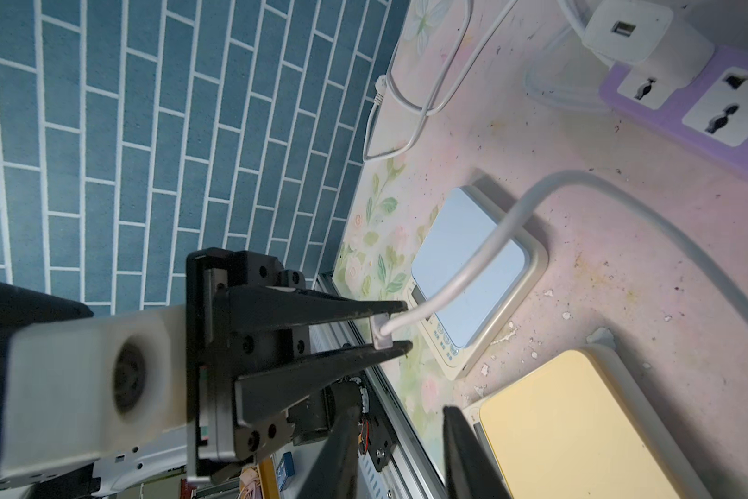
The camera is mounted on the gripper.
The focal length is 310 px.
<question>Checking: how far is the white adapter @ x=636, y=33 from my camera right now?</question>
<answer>approx. 17.3 cm</answer>
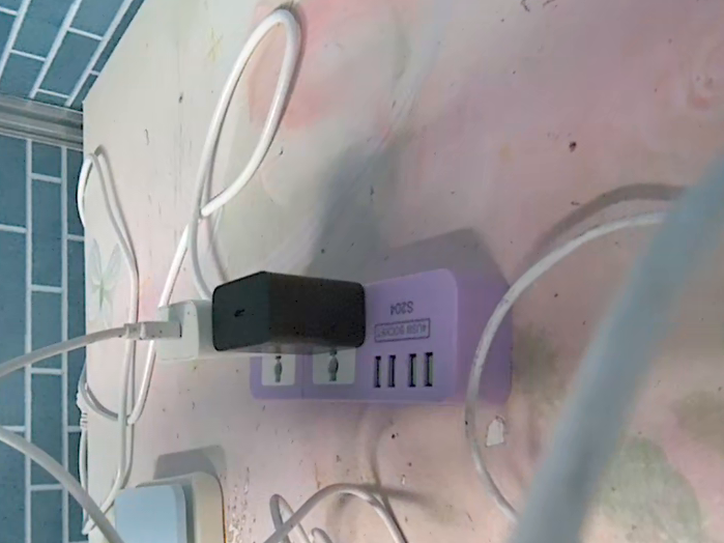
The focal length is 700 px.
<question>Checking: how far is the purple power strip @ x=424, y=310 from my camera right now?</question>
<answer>approx. 27.9 cm</answer>
